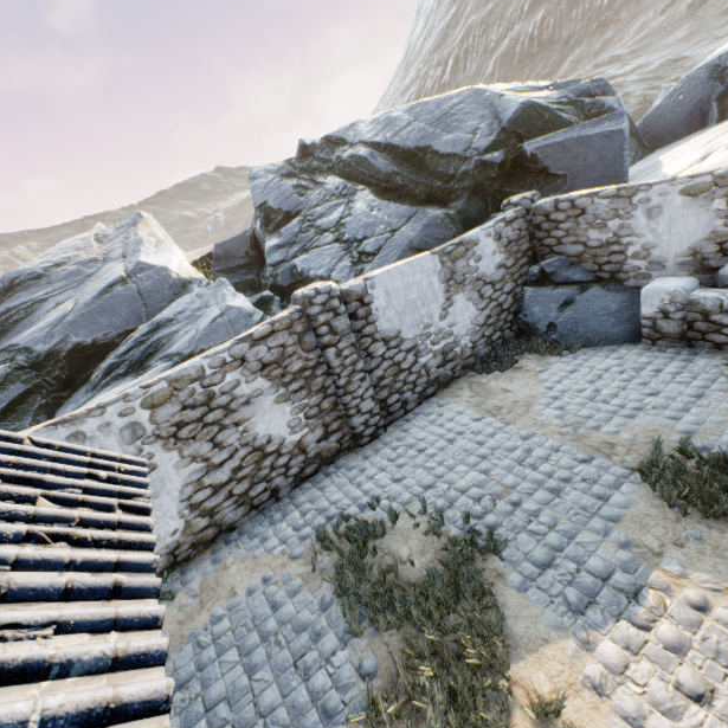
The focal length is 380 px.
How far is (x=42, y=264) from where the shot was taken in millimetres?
15783

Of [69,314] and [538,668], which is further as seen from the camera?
[69,314]

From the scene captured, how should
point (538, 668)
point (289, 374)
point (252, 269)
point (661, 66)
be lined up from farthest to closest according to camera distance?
point (661, 66) → point (252, 269) → point (289, 374) → point (538, 668)

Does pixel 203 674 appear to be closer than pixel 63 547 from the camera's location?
No

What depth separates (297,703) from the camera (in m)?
3.91

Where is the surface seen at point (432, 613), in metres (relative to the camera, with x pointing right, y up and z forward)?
(0.74, -2.68, 4.12)

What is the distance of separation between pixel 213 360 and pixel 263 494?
8.45 feet

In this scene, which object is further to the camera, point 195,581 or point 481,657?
point 195,581

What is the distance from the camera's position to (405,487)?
622 centimetres

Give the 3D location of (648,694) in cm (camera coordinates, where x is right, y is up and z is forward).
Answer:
(235, -273, 320)

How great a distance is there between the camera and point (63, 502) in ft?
7.09

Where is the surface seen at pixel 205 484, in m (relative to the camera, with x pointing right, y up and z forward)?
(-2.59, -1.96, 6.15)

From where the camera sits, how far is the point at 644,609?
12.3 feet

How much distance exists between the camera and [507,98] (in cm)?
1214

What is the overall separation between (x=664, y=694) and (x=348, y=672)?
2.81m

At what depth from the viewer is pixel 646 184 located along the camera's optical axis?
7218mm

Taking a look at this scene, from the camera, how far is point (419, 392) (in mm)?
8261

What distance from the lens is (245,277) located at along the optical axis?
1742 centimetres

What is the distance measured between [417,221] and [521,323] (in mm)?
4027

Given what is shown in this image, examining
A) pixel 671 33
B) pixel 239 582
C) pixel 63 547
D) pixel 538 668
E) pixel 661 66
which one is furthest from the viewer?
pixel 671 33

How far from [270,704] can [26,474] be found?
3.54 m

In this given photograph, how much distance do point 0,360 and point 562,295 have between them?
17.2 meters

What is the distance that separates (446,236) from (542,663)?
965 centimetres
